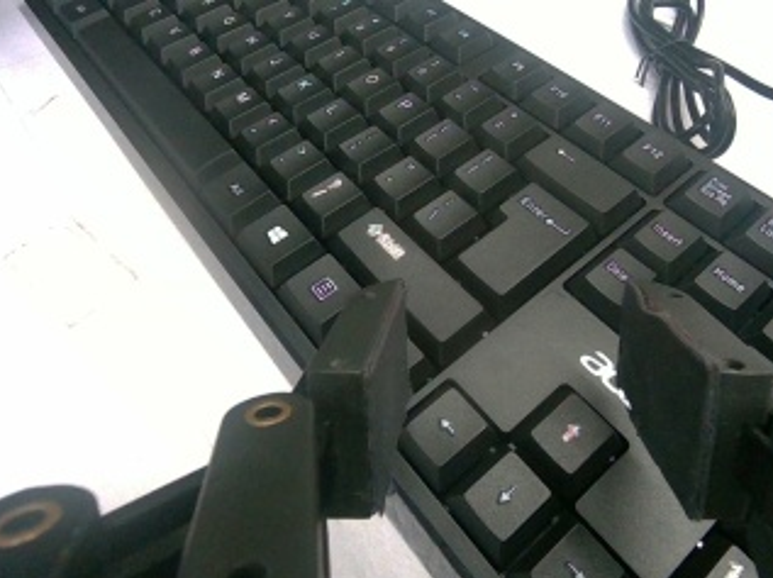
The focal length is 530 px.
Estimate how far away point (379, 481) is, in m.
0.077
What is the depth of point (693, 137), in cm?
17.8
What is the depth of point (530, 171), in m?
0.157
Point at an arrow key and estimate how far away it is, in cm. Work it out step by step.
Position in the image: (503, 469)
Opposite edges: (478, 476), (533, 540)
Span in the image = √((533 - 478)² + (540 - 476)²) = 84 px
Physical span ≈ 1.6 cm
Depth = focal length · physical span / span in the image = 530 · 1.6 / 84 = 10.1 cm
